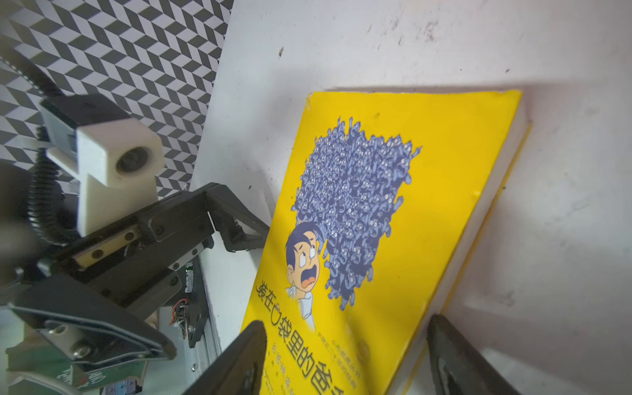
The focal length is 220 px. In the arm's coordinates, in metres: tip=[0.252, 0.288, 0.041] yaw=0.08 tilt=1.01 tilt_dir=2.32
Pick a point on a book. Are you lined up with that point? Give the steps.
Book: pixel (400, 162)
Spot straight below the gripper: (350, 324)
Gap right in the picture ≈ 0.032 m
Gap up in the picture ≈ 0.067 m
Picture right, in the arm's axes = (cos(yaw), sin(yaw)) = (cos(0.08), sin(0.08)) = (0.997, 0.080)
Picture up, in the arm's axes = (-sin(yaw), cos(yaw)) = (-0.080, 0.997)
Move = gap right · picture right + gap up · picture up = 0.032 · (0.997, 0.080) + 0.067 · (-0.080, 0.997) = (0.027, 0.069) m
Target = tip + move = (0.252, 0.288) + (0.027, 0.069) = (0.279, 0.357) m
Length of the move = √(0.027² + 0.069²) = 0.074 m
Lined up (within 0.02 m)? 0.074 ≥ 0.02, so no
